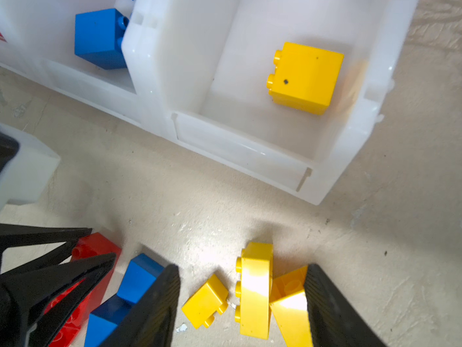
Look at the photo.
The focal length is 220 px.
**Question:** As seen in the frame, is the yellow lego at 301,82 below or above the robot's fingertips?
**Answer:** above

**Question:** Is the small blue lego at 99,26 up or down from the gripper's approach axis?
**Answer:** up

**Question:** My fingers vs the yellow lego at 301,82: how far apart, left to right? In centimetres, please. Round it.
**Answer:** 4 right

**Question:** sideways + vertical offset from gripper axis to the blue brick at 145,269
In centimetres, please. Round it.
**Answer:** 8 left, then 8 down

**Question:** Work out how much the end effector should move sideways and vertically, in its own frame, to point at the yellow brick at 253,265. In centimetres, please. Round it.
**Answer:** 1 right, then 4 down

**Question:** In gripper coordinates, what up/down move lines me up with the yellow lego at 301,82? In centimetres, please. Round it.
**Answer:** 6 up

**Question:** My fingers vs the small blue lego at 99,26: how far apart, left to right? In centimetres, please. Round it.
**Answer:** 11 left

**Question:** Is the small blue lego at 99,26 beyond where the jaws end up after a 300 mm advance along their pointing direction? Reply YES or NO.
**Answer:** NO

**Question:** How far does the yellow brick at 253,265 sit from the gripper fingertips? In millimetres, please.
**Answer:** 58

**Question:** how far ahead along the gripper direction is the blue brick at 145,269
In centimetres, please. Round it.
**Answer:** 6

